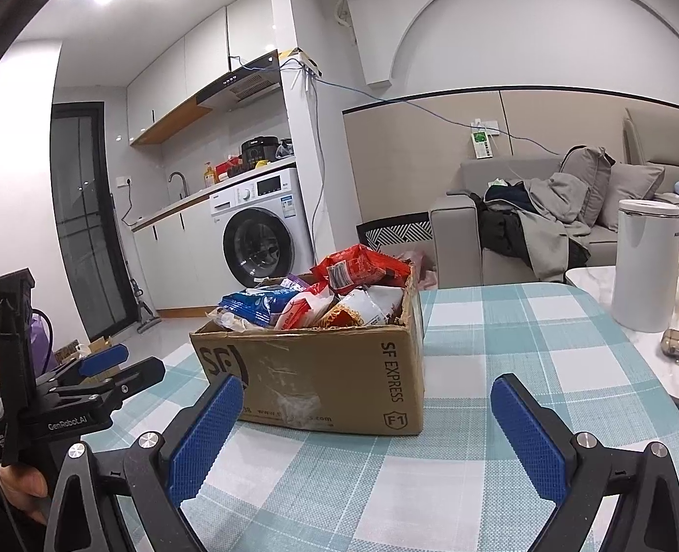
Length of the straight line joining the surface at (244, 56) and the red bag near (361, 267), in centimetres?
Approximately 227.2 cm.
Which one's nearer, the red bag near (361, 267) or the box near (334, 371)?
The box.
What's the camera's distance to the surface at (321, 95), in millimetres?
Approximately 1695 mm.
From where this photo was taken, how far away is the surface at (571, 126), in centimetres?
Approximately 146.7 cm.
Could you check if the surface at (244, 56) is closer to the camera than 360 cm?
Yes.
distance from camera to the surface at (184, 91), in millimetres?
Approximately 1976 mm.
